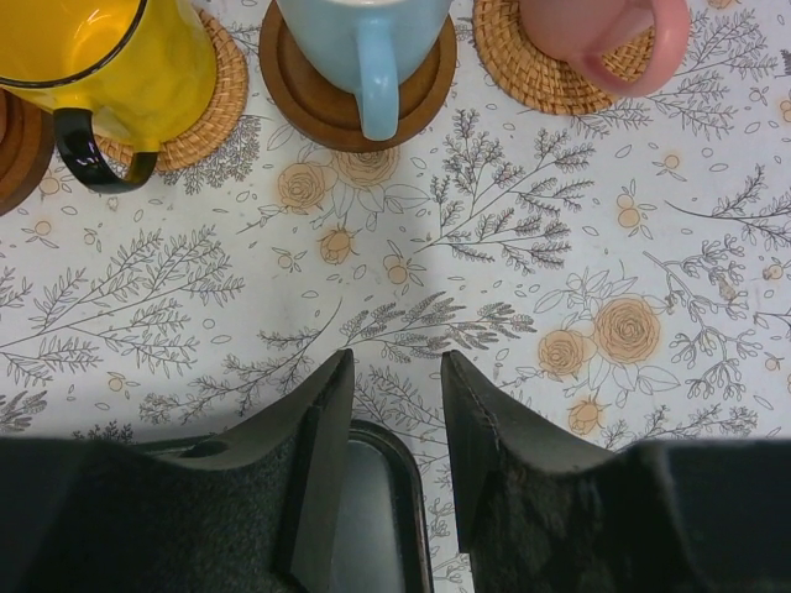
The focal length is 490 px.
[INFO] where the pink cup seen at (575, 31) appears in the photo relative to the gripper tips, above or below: Above.
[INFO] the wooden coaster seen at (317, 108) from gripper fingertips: 176mm.
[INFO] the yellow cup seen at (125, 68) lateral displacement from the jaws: 108mm to the left.
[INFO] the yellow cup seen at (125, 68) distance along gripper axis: 109mm.
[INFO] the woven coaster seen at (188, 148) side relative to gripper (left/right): Left.
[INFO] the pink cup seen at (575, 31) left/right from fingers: 86mm to the right.
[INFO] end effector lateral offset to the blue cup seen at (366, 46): 12mm to the left.
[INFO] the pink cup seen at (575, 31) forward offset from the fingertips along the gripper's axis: 171mm.
